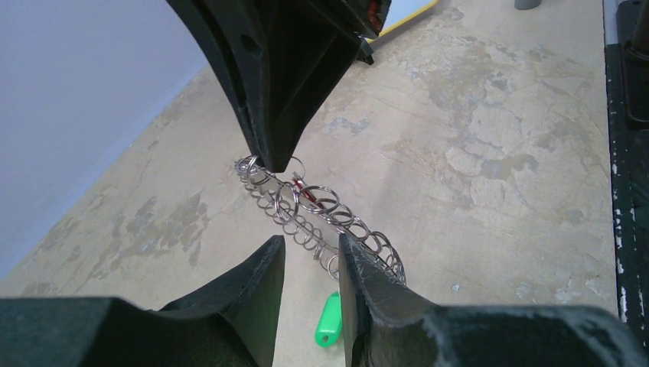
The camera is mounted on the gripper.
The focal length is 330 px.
Looking at this photo, what's the depth of the surface at (144, 256)? Roughly is fine.
Answer: approximately 16 inches
Distance between the surface at (533, 303) and the surface at (301, 166) please
Roughly is fine.
Answer: approximately 11 inches
What's the depth to the surface at (533, 303)? Roughly is fine.
Answer: approximately 9 inches
Distance of the surface at (301, 166) from the lens? Roughly is fine.
Answer: approximately 16 inches
How much larger is the depth of the surface at (109, 146) than that of the surface at (429, 98)? Roughly is fine.
Answer: approximately 9 inches
The surface at (144, 256) to the surface at (389, 17), how far? Roughly is fine.
Answer: approximately 19 inches
Estimate how far from the lens the surface at (389, 17) is. Roughly is fine.
Answer: approximately 20 inches
the surface at (543, 164) further than 8.9 inches from cam
Answer: yes
